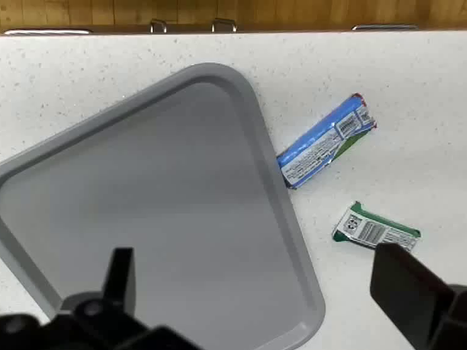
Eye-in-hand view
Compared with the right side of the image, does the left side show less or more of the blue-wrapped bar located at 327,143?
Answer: Less.
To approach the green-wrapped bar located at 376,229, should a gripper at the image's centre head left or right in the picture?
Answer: Right.
